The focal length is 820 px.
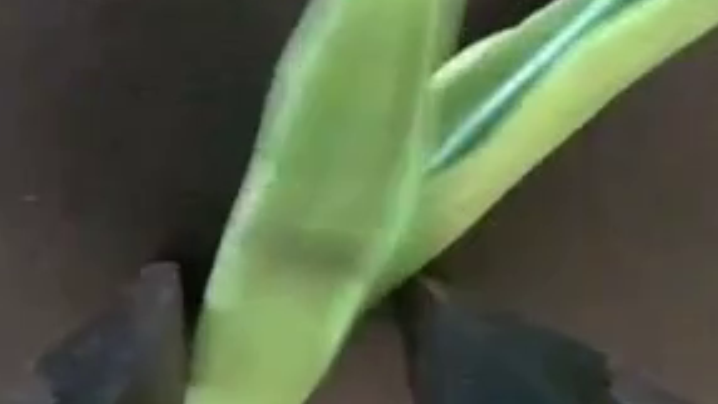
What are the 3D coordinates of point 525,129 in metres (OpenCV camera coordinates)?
(0.018, -0.008, 0.094)

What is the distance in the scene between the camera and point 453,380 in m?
0.091

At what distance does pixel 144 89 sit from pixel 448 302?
0.139 ft

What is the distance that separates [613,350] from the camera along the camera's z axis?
11.2cm

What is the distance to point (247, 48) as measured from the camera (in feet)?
0.300

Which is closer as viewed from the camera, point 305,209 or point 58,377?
point 58,377

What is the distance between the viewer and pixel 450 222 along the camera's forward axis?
0.325 feet

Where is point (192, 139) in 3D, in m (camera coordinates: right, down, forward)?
(-0.020, -0.008, 0.096)

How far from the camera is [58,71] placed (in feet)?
0.296

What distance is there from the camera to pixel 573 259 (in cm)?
10.5

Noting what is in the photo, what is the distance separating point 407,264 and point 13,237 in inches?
1.96

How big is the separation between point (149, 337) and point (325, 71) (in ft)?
0.112

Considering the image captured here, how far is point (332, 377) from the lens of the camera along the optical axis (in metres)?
0.110

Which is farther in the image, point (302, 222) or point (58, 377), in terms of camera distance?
point (302, 222)

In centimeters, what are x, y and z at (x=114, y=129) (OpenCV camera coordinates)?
(-2.9, -0.9, 9.4)

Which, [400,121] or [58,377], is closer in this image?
[58,377]

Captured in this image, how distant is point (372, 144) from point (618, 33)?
28mm

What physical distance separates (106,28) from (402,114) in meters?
0.035

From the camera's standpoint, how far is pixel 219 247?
102mm

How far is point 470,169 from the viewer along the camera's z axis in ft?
0.312
